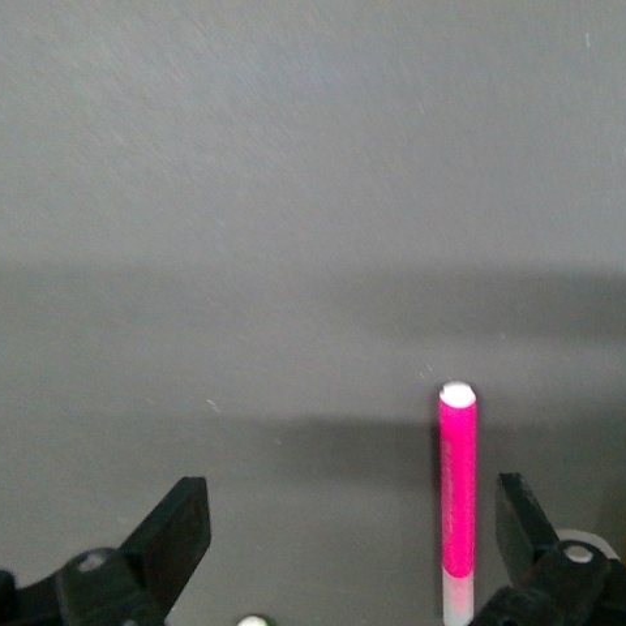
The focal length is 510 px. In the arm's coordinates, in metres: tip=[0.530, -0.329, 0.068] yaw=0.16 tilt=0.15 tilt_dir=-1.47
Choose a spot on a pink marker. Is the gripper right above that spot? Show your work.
Pink marker: at (458, 410)
Going straight down, the gripper lands at: (365, 411)
Error right in the image ≈ 0.043 m
Error up in the image ≈ 0.004 m
Image right, in the arm's axes = (cos(yaw), sin(yaw)) = (cos(0.16), sin(0.16)) = (0.987, 0.159)
Image up, in the arm's axes = (-sin(yaw), cos(yaw)) = (-0.159, 0.987)
Move = error right · image right + error up · image up = 0.043 · (0.987, 0.159) + 0.004 · (-0.159, 0.987) = (0.042, 0.011) m
Target = tip + move = (0.530, -0.329) + (0.042, 0.011) = (0.572, -0.318) m
Distance to move = √(0.042² + 0.011²) = 0.043 m
Lined up (within 0.02 m)? 0.043 ≥ 0.02, so no
